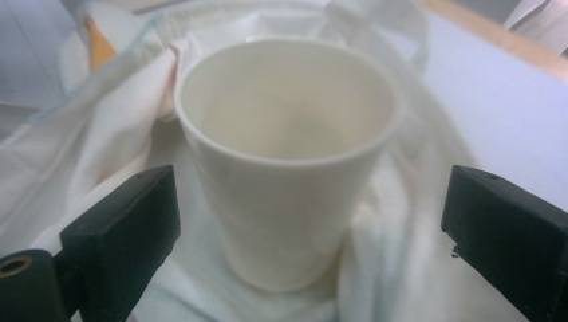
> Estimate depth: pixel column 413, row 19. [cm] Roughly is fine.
34 cm.
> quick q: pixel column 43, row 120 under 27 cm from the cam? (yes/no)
Yes.
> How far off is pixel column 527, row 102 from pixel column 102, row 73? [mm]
337 mm.
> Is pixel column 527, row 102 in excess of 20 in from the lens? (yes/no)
No.
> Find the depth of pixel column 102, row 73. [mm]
144 mm.
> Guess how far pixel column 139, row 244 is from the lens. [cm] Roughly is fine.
7 cm.
